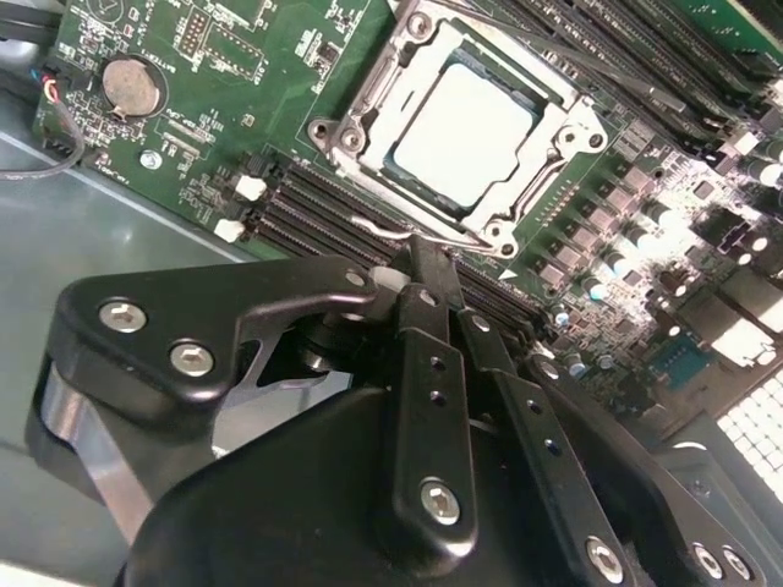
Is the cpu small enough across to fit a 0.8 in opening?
Nope.

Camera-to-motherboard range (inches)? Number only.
7.4

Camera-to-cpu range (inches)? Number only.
7.3

